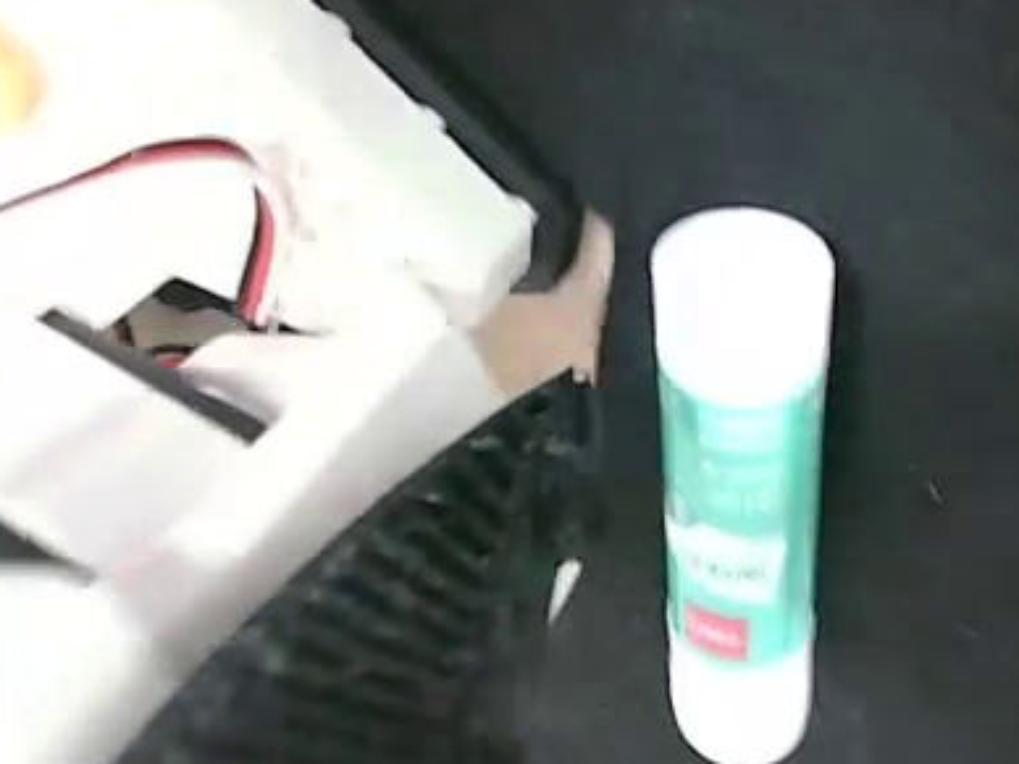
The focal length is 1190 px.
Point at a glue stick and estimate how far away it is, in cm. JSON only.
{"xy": [741, 476], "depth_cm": 14.2}
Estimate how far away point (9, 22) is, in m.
0.14
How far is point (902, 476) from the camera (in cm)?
15.5
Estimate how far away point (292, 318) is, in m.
0.15
